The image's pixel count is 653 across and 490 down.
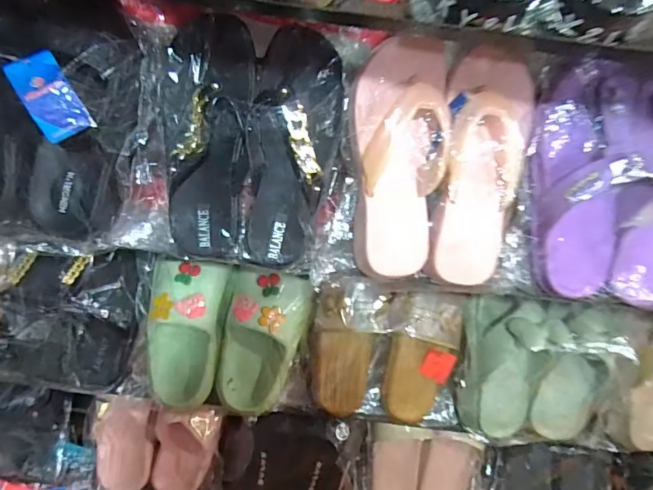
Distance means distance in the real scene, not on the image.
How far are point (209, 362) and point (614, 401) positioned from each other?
1.761ft

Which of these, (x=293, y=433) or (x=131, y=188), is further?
(x=293, y=433)

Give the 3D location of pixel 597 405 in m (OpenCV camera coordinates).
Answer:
(0.361, 0.214, 0.609)

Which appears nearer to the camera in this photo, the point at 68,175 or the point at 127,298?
the point at 68,175

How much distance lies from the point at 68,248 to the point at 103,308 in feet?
0.481

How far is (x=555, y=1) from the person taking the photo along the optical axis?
1.079 feet

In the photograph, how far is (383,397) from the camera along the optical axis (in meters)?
0.638

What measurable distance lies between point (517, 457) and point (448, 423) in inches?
7.60

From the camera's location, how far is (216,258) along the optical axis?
1.595 feet

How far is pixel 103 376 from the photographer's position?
622 millimetres

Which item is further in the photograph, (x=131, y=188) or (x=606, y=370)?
(x=606, y=370)

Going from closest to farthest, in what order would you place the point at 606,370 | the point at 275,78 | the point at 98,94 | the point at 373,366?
the point at 98,94, the point at 275,78, the point at 606,370, the point at 373,366

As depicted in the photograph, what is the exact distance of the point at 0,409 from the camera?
68.3 cm

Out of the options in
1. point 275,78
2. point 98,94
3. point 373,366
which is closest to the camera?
point 98,94

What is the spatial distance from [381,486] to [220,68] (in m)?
0.683

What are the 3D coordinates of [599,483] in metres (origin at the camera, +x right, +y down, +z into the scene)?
(0.454, 0.397, 0.761)

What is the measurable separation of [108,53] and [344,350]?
17.32 inches

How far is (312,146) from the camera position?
1.474 feet

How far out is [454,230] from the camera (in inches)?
18.96

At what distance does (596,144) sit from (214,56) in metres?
0.388

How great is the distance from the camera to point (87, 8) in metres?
0.420

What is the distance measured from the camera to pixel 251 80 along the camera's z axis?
0.460 metres

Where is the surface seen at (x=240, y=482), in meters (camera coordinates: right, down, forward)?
(-0.138, 0.381, 0.732)
